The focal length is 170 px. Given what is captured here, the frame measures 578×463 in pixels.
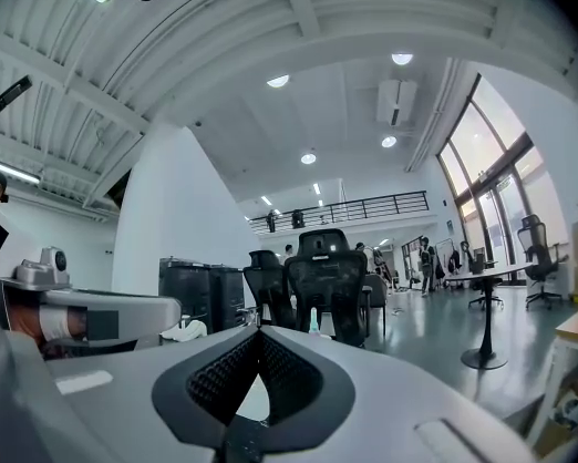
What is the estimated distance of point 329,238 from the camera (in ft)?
3.98

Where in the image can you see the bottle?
(313,319)

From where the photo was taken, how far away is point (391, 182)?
293.39 inches

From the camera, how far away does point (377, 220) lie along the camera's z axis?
6.98m

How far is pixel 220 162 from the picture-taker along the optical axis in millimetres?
7502

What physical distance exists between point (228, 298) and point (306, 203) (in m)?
7.25

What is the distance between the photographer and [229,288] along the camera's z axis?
2.54 meters

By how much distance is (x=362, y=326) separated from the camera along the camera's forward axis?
1.15m

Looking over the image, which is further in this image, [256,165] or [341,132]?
[256,165]

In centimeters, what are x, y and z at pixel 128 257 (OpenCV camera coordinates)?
(-134.1, 19.8, 102.5)

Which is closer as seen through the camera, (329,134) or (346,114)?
(346,114)

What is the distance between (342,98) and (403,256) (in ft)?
24.62

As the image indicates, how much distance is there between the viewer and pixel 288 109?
5380 mm

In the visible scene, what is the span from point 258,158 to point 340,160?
12.672 ft

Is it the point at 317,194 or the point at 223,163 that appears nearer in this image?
the point at 223,163

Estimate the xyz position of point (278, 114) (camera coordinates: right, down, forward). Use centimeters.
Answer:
(-27.4, -431.8, 558.7)

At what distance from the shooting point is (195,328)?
0.75 meters

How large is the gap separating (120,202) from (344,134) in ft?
26.11
